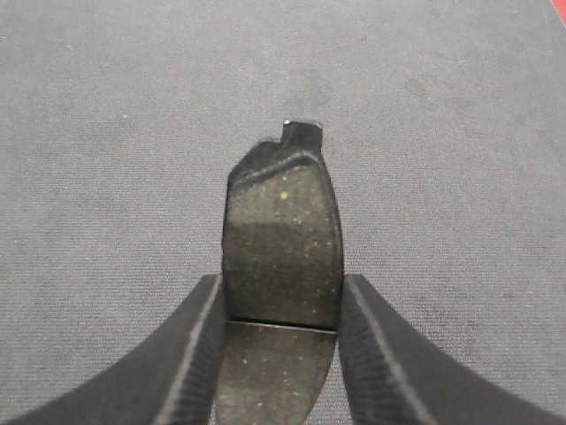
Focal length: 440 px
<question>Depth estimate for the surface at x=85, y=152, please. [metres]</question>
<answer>Approximately 0.373 m.</answer>
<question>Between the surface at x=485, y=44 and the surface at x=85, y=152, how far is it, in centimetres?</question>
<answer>Estimated: 40.2 cm.</answer>
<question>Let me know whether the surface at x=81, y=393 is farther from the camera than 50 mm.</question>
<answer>Yep</answer>
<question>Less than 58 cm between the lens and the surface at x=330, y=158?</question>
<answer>Yep</answer>
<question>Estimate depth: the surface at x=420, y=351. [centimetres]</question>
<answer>About 8.0 cm.</answer>
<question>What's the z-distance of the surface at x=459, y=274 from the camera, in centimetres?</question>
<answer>That's 31.2 cm.</answer>
